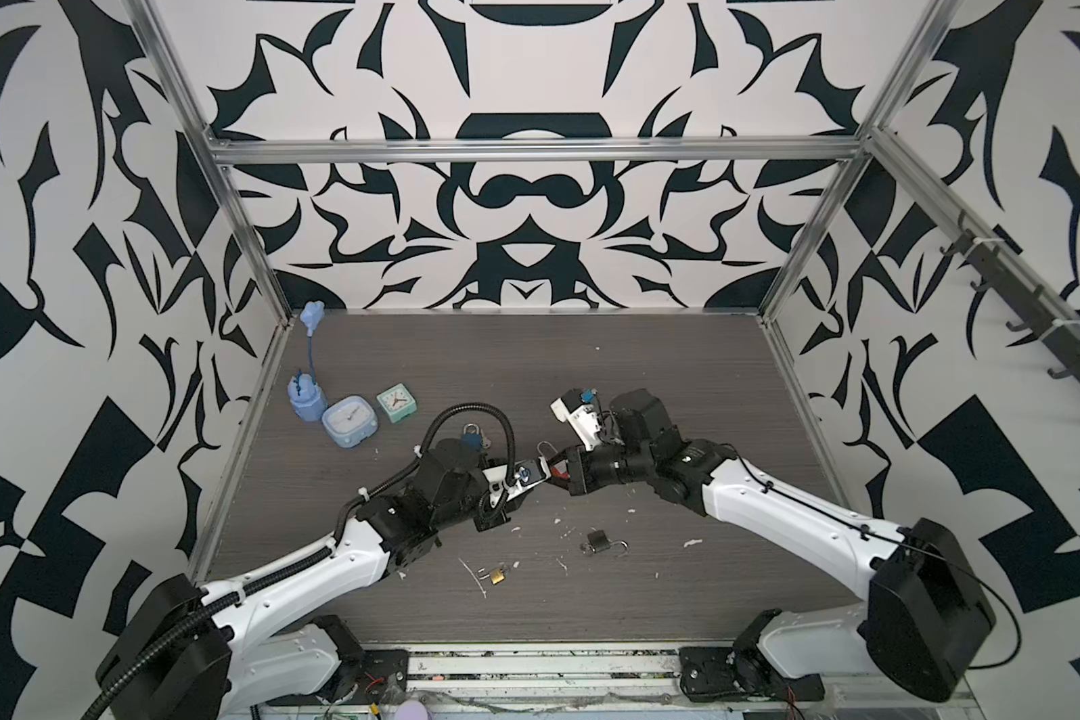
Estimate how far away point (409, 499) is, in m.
0.63
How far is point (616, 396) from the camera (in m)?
0.69
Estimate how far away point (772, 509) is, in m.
0.53
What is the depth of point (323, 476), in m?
0.97
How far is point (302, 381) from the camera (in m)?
0.99
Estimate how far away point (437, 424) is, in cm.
59.0
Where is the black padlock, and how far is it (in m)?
(598, 541), 0.885 m
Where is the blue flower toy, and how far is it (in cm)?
(308, 402), 99.9 cm
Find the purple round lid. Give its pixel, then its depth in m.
(410, 716), 0.645 m
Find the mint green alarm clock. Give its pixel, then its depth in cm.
(397, 400), 104.9 cm
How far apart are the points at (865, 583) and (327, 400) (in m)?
0.93
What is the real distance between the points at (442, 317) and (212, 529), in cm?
64.9
